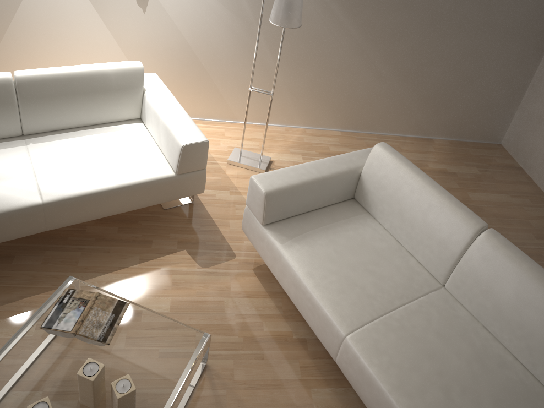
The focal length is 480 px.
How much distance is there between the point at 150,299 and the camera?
255 centimetres

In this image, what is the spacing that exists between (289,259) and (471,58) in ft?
8.31

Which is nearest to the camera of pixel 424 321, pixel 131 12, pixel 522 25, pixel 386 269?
pixel 424 321

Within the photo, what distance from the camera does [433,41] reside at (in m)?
3.65

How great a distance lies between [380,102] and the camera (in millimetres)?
3981

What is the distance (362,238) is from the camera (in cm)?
254

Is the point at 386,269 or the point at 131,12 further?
the point at 131,12

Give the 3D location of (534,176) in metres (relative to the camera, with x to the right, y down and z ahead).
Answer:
(2.17, -0.23, 3.99)

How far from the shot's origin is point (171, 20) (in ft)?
11.0

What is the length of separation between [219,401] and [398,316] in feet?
2.81

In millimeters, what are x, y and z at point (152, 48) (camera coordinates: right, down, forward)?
(-893, -1152, 3462)

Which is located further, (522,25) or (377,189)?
(522,25)

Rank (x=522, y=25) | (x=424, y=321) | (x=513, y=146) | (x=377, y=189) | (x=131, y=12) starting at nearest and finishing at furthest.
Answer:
1. (x=424, y=321)
2. (x=377, y=189)
3. (x=131, y=12)
4. (x=522, y=25)
5. (x=513, y=146)

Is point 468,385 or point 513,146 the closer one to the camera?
point 468,385

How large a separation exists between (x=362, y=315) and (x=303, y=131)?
2143 millimetres

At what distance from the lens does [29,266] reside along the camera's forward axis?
2.58 meters

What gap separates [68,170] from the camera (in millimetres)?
2580

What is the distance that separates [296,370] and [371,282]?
1.77 ft

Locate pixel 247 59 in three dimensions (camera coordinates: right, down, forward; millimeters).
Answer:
(-190, -1109, 3598)

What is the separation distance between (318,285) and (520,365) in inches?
34.7

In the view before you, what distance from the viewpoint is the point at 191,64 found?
11.7ft

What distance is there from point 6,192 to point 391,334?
192 cm

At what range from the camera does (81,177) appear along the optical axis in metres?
2.56
